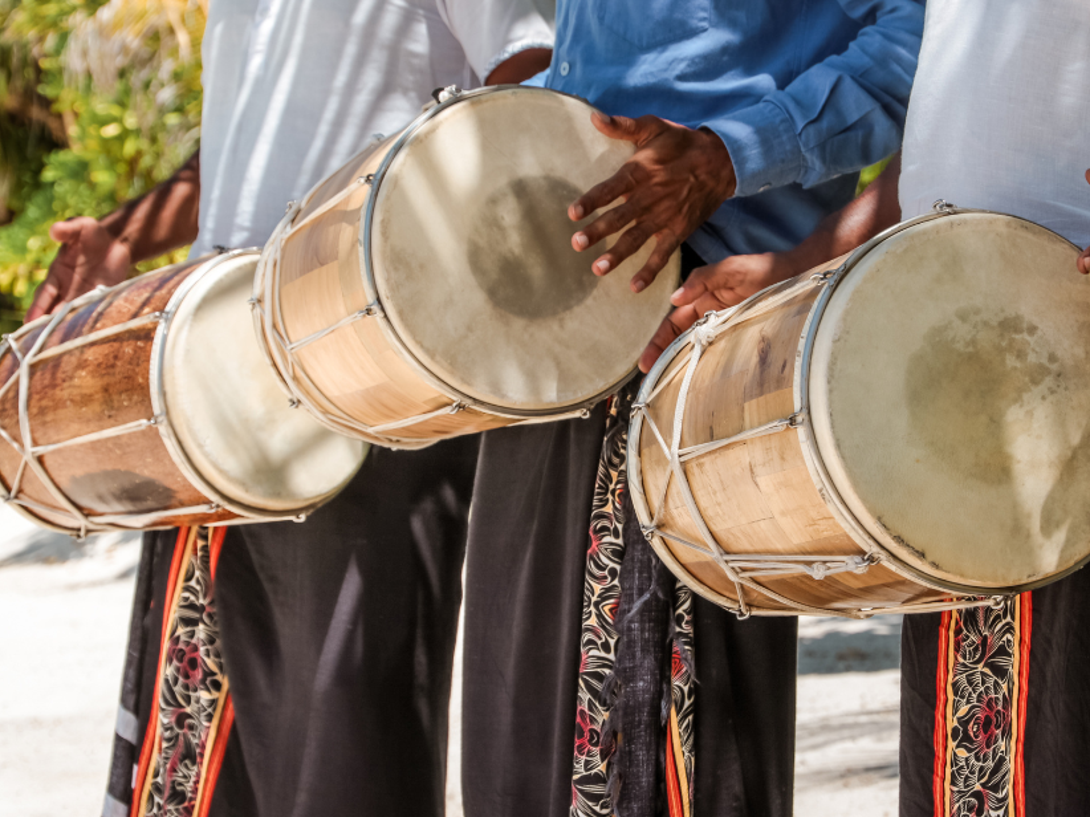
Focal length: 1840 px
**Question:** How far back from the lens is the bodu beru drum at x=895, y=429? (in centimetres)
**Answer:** around 161.3 centimetres

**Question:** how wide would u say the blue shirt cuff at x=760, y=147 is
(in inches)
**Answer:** around 3.6 inches

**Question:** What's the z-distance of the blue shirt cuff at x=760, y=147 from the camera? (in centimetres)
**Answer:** around 192.3 centimetres

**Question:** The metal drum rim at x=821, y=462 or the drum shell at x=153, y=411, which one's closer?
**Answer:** the metal drum rim

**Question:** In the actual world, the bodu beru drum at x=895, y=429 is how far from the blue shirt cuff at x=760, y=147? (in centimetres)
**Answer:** around 43.9 centimetres

